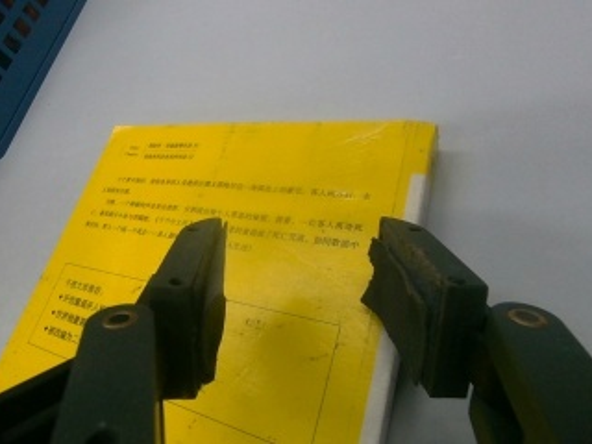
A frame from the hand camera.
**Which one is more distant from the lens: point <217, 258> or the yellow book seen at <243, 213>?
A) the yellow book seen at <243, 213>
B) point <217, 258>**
A

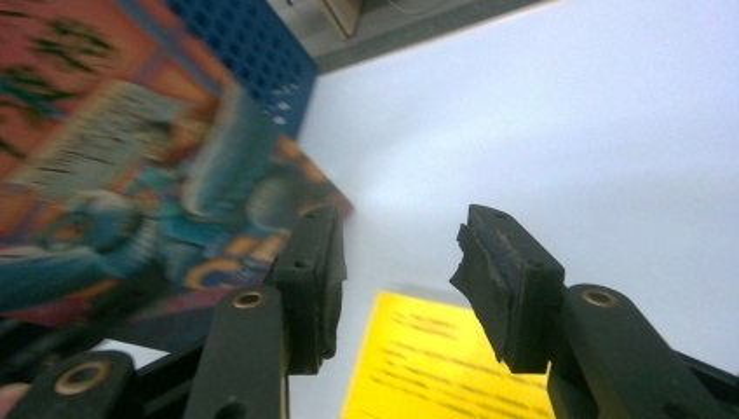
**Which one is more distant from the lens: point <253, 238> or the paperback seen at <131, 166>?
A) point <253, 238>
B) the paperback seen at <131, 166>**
A

